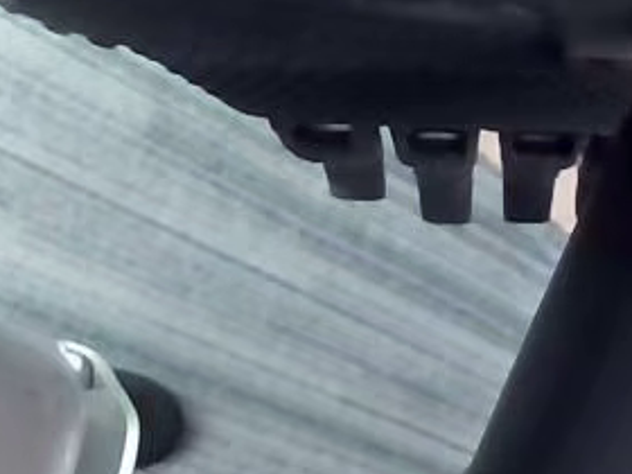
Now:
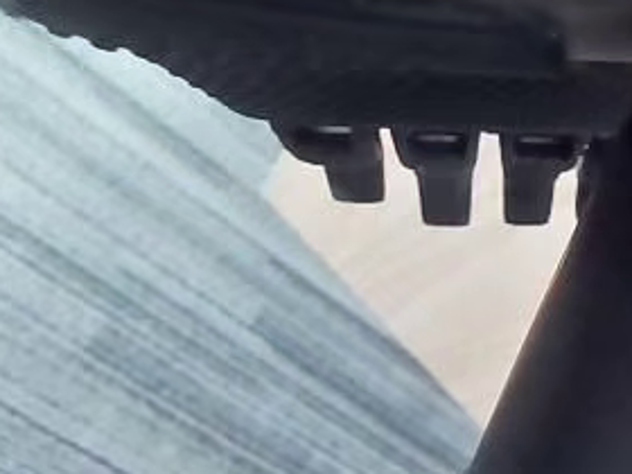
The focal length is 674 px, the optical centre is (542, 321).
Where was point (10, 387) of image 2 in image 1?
[86, 173]
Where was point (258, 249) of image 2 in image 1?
hidden
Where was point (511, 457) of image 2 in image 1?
on the gripper
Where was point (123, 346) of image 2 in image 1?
[177, 130]
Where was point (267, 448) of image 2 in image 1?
[327, 220]
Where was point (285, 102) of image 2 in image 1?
on the gripper
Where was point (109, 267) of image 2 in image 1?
hidden
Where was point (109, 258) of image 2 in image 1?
hidden
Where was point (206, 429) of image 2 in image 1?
[270, 206]
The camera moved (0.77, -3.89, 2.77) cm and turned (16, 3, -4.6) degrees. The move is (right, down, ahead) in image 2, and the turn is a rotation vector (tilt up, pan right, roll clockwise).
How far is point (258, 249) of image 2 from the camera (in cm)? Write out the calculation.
In image 1: hidden, so can't triangulate
Depth ≈ 55.8 cm
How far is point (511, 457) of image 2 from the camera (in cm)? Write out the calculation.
In image 1: it moves with the camera, so can't triangulate
Depth ≈ 5.5 cm
